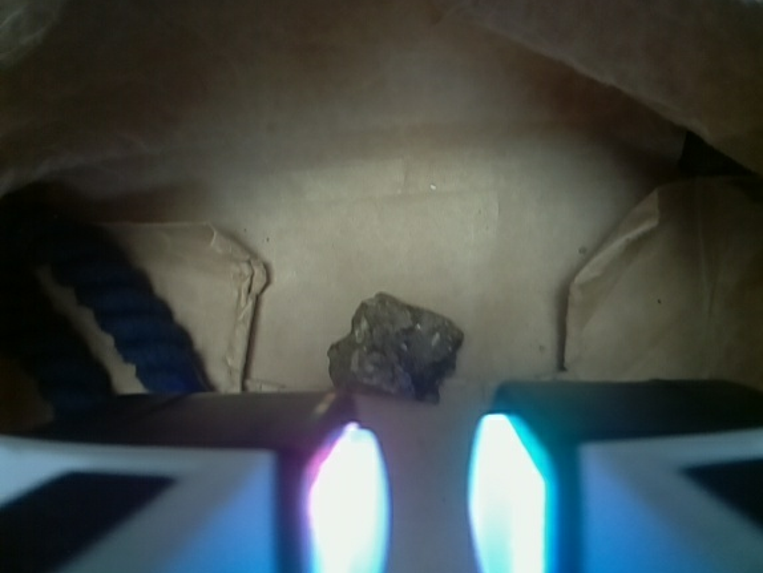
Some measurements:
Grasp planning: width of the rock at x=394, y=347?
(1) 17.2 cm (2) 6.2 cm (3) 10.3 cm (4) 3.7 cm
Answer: 4
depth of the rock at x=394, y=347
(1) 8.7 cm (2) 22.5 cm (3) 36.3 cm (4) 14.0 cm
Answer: 4
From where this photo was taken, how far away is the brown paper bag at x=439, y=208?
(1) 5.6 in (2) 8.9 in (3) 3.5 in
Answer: 1
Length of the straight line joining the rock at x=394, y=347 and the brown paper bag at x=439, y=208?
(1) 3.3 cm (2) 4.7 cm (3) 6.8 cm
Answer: 2
